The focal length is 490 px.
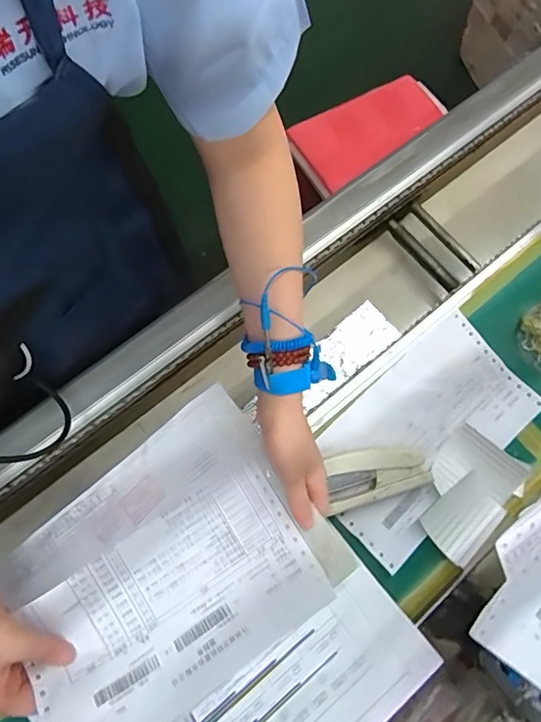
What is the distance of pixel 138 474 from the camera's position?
47.9 cm

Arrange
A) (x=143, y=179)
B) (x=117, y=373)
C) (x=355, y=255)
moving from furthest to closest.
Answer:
(x=355, y=255) → (x=117, y=373) → (x=143, y=179)

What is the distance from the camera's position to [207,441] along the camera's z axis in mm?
468

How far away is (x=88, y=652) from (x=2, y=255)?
1.060 ft

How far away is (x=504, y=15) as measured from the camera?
1364 millimetres

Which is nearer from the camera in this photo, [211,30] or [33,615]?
[211,30]

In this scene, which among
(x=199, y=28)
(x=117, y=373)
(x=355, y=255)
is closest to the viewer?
(x=199, y=28)

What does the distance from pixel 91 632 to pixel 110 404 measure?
200mm

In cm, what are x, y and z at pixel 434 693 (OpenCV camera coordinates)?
(15.1, 30.3, 46.8)

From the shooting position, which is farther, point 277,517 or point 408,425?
point 408,425

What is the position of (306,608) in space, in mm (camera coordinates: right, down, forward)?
(30, 204, 423)

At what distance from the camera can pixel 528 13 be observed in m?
1.281

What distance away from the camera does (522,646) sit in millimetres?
359

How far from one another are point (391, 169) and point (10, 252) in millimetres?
459

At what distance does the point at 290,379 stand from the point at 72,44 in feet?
0.875

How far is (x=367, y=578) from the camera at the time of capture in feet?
1.540

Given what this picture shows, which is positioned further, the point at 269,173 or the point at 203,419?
the point at 203,419

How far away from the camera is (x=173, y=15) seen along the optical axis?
0.233 meters

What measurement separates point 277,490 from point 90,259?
263 mm

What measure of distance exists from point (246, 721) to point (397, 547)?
0.194m

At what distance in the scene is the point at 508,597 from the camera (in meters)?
0.350

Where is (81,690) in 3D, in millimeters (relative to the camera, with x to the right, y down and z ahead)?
(-147, 254, 399)

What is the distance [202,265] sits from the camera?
2.147ft
